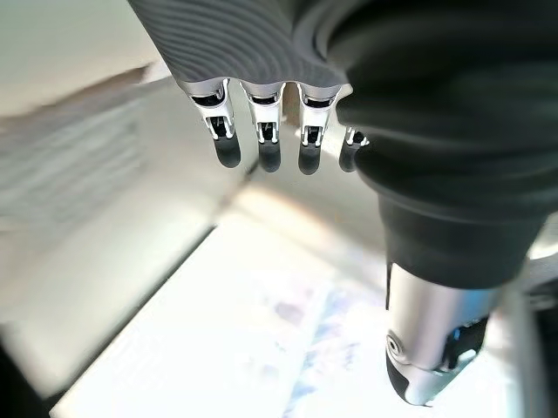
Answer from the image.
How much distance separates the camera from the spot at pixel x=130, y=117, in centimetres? 97.7 cm
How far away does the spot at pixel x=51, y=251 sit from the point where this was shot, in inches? 39.9 in
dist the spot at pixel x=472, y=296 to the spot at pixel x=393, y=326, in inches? 1.5 in
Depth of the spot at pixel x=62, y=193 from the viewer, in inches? 36.1 in
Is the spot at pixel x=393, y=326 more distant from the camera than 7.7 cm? yes
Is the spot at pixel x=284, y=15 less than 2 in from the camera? no
